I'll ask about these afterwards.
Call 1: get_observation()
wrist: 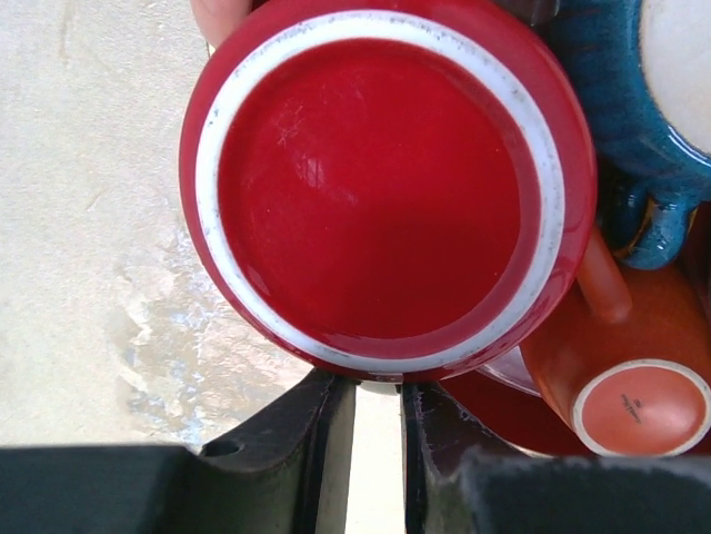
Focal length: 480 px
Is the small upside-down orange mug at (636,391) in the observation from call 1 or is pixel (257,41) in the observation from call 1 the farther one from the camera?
The small upside-down orange mug at (636,391) in the observation from call 1
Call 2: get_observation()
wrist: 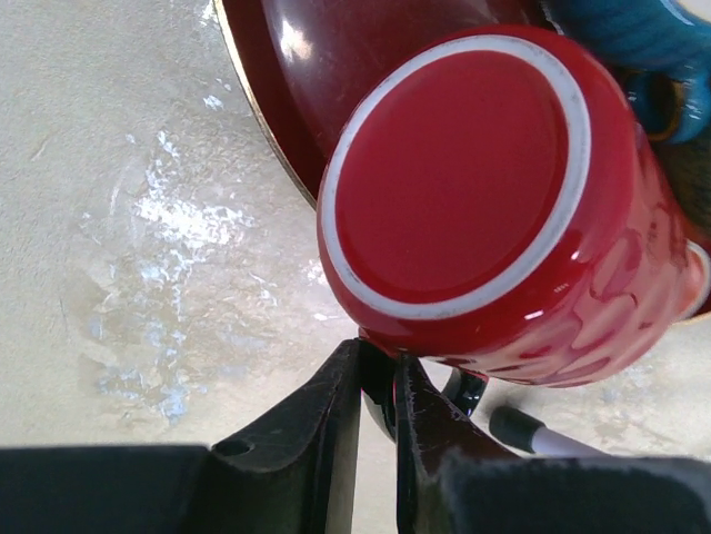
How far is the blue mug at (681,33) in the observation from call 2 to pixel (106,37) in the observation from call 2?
Approx. 7.1 inches
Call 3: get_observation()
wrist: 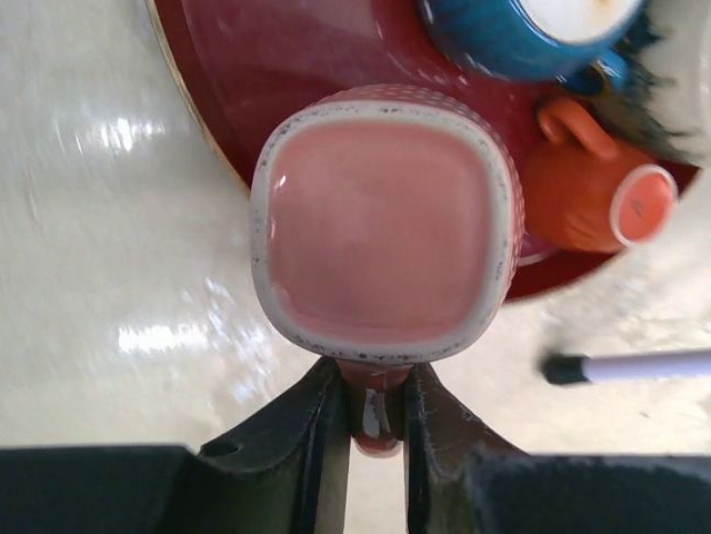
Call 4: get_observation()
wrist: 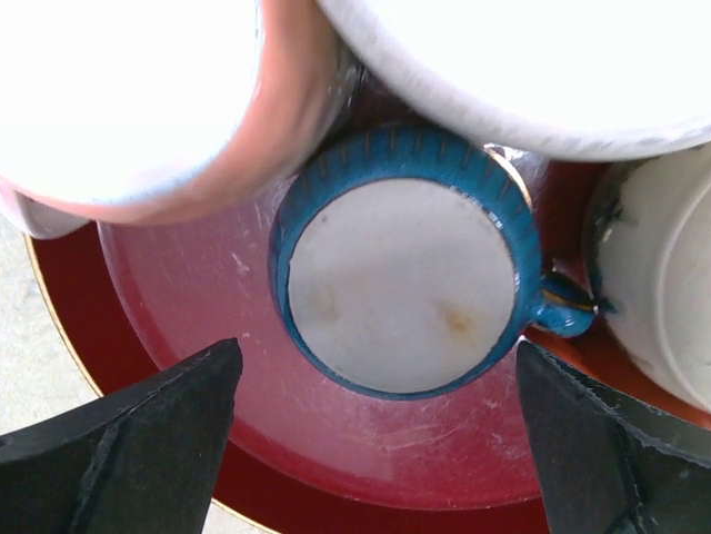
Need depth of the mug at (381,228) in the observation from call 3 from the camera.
Approx. 3.5 inches
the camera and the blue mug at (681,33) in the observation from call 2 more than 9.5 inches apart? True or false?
False
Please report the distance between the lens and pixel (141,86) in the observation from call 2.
Approx. 7.1 inches
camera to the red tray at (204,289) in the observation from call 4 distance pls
Approx. 8.2 inches
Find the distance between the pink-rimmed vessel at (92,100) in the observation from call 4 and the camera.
Approx. 3.7 inches
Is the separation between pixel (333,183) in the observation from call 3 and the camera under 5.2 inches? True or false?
True
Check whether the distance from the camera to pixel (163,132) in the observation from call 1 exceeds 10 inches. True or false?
False
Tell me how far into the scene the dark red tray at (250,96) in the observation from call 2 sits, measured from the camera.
Approx. 6.2 inches
